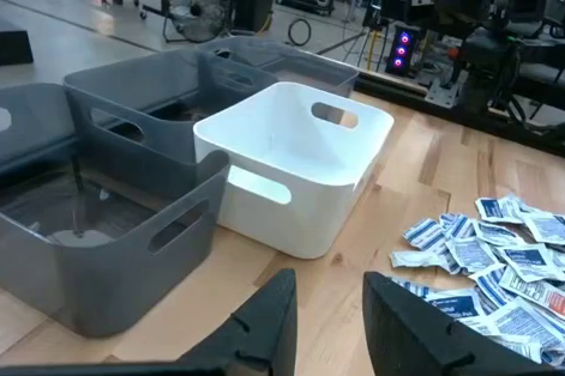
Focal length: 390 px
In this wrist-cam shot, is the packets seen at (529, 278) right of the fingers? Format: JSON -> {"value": true}
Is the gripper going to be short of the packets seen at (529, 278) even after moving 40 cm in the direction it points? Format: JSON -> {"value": false}
